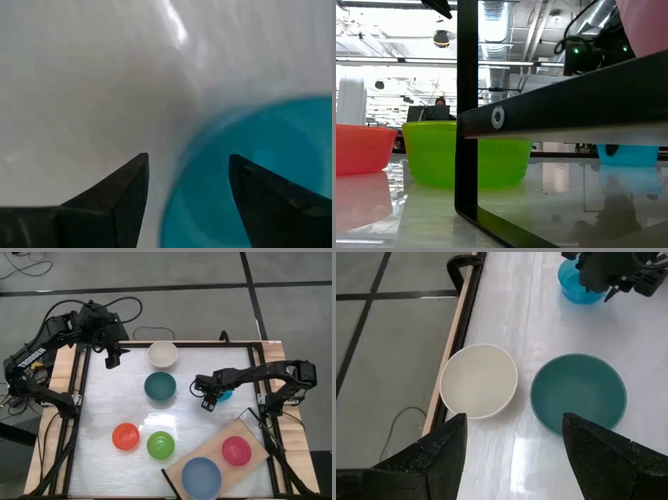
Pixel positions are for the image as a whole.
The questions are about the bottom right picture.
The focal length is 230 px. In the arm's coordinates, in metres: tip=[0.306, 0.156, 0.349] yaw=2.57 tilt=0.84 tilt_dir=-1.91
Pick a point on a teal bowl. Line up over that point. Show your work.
Teal bowl: pixel (578, 392)
Spot straight below the gripper: (550, 479)
Gap right in the image ≈ 0.070 m
Gap up in the image ≈ 0.153 m
Image right, in the arm's axes = (cos(yaw), sin(yaw)) = (cos(2.57), sin(2.57)) = (-0.841, 0.541)
Image up, in the arm's axes = (-sin(yaw), cos(yaw)) = (-0.541, -0.841)
Move = gap right × image right + gap up × image up = 0.070 × (-0.841, 0.541) + 0.153 × (-0.541, -0.841) = (-0.142, -0.091) m
Goal = tip + move = (0.306, 0.156) + (-0.142, -0.091) = (0.164, 0.065) m
Length of the move = √((-0.142)² + (-0.091)²) = 0.169 m
Lined up before moving (within 0.02 m)? 0.169 ≥ 0.02, so no
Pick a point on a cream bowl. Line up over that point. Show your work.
Cream bowl: pixel (479, 381)
Spot straight below the gripper: (550, 479)
Gap right in the image ≈ -0.124 m
Gap up in the image ≈ 0.193 m
Image right, in the arm's axes = (cos(yaw), sin(yaw)) = (cos(2.57), sin(2.57)) = (-0.841, 0.541)
Image up, in the arm's axes = (-sin(yaw), cos(yaw)) = (-0.541, -0.841)
Move = gap right × image right + gap up × image up = -0.124 × (-0.841, 0.541) + 0.193 × (-0.541, -0.841) = (0.000, -0.229) m
Goal = tip + move = (0.306, 0.156) + (0.000, -0.229) = (0.306, -0.073) m
Length of the move = √(0.000² + (-0.229)²) = 0.229 m
Lined up before moving (within 0.02 m)? 0.229 ≥ 0.02, so no
